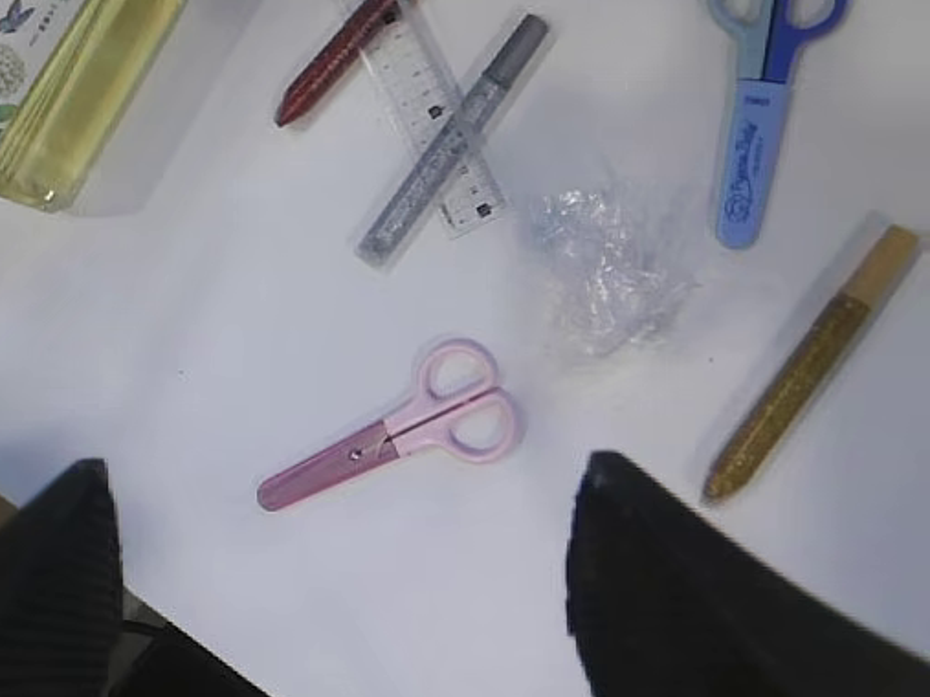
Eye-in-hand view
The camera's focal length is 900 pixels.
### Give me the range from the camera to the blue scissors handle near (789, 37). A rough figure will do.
roughly 37 cm

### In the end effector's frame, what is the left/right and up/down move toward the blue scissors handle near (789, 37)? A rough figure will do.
19 cm right / 1 cm up

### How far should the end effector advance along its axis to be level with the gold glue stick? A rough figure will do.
roughly 22 cm

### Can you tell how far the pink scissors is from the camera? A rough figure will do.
roughly 39 cm

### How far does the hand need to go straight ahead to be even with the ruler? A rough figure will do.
roughly 31 cm

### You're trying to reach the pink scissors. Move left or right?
right

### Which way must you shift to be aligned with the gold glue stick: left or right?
right

